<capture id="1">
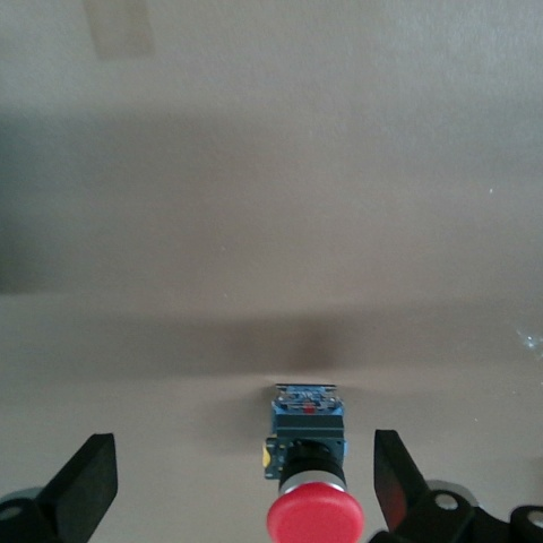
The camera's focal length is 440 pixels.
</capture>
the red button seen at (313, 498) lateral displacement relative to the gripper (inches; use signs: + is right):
1.0
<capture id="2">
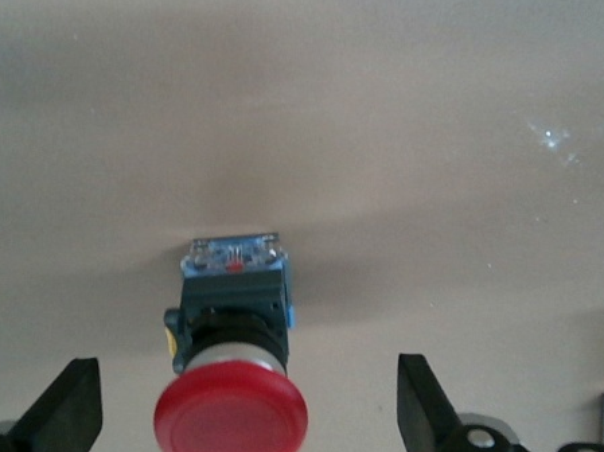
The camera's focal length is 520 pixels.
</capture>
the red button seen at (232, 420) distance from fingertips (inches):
1.5
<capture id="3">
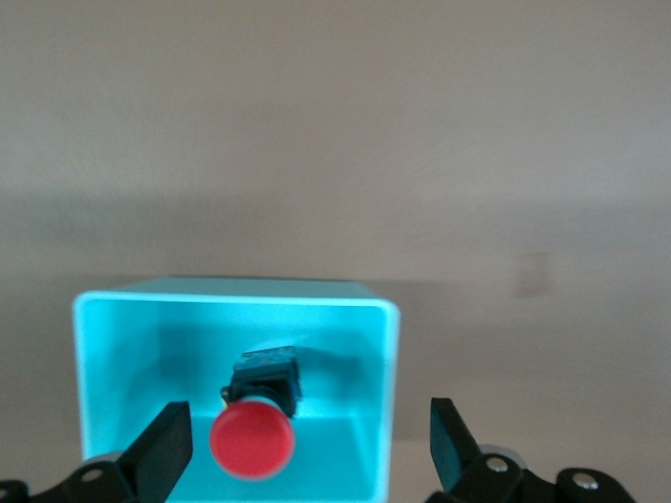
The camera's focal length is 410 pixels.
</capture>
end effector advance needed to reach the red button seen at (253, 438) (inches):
0.6
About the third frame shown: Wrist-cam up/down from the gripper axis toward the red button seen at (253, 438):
down
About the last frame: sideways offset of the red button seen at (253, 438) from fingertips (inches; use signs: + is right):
-1.1
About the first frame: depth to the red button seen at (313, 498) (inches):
6.6
